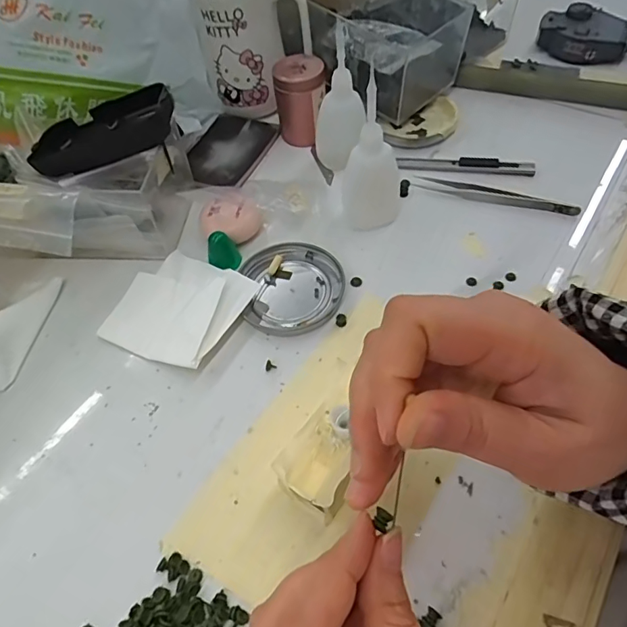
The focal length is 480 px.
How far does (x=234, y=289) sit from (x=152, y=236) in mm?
81

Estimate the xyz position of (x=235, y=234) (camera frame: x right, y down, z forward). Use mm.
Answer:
(-61, -62, 377)

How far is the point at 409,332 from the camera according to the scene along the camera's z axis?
15.1 centimetres

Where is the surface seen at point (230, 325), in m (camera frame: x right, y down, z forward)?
(-0.056, 0.008, 0.329)

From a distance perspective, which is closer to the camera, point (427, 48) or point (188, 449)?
point (188, 449)

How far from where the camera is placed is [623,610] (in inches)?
11.30

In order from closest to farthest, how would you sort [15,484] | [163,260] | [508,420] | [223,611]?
[508,420] < [223,611] < [15,484] < [163,260]

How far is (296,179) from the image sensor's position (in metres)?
0.416

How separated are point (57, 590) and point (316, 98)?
0.396m

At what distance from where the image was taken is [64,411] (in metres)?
0.316

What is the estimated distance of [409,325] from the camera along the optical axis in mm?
151

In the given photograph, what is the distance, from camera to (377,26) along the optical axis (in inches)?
18.67

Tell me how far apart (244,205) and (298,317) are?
0.333 ft

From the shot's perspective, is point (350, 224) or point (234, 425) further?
point (350, 224)

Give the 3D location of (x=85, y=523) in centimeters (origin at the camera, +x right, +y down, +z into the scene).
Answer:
(-12.9, 11.9, 27.4)

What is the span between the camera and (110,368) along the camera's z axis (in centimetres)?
33.0

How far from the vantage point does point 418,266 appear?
1.183ft

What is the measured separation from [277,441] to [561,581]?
6.41 inches

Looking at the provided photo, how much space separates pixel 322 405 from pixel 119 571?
0.455 feet

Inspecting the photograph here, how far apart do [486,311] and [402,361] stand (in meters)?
0.032

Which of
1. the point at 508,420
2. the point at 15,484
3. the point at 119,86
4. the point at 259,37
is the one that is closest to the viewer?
the point at 508,420

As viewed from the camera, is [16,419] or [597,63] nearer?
[16,419]

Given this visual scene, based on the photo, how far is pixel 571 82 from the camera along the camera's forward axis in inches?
17.33
